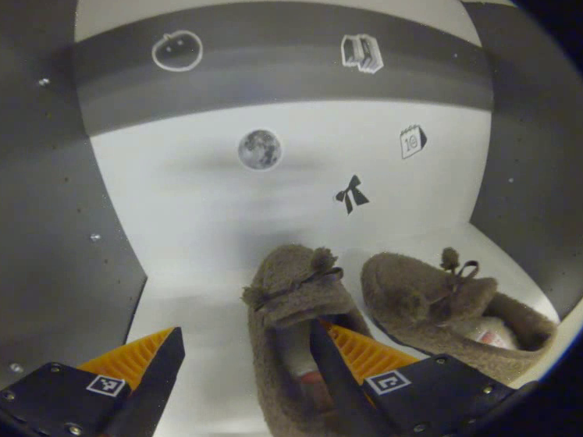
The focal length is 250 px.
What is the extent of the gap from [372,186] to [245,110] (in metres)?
0.17

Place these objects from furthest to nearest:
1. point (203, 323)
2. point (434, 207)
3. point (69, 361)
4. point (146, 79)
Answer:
point (434, 207), point (203, 323), point (146, 79), point (69, 361)

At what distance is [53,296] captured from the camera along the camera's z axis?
107 millimetres

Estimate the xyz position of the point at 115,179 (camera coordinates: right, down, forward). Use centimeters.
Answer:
(-17.4, -4.3, 20.2)

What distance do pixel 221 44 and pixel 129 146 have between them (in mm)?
138

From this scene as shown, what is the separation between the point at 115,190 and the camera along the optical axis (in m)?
0.21

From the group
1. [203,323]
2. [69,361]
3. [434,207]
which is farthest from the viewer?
[434,207]

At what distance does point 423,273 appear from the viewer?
0.658 ft

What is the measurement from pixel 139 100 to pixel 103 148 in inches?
2.62

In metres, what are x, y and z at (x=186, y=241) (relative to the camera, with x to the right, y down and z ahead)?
(-0.117, 0.031, 0.262)

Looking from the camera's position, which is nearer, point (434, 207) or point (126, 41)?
point (126, 41)

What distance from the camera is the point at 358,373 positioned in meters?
0.09

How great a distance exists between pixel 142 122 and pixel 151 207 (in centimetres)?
10.2

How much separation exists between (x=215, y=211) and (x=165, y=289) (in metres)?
0.13

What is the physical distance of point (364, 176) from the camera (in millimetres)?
268

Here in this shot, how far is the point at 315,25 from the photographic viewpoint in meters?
0.16

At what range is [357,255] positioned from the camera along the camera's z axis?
0.32 meters

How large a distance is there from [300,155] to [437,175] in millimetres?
200

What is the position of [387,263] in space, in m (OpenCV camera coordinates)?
(0.099, 0.051, 0.237)

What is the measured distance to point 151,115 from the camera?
0.18 m

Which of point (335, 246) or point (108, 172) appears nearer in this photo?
point (108, 172)

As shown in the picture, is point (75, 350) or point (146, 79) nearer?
point (75, 350)

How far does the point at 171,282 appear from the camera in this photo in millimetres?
277
